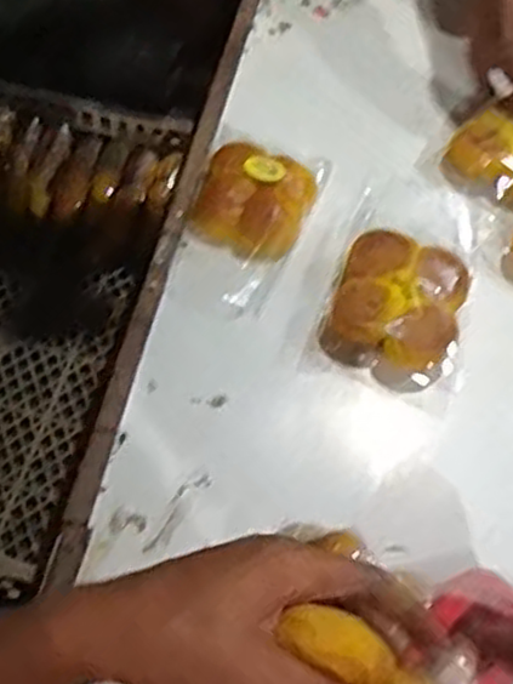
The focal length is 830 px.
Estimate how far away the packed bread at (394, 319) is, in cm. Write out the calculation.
Edge pixels: (440, 246), (389, 387)
Actual size ~ 13.3 cm
Apparent size = sqrt((440 - 389)**2 + (387 - 246)**2) = 150 px
Distance from the camera = focal length * actual size / apparent size = 830 * 13.3 / 150 = 73.6 cm
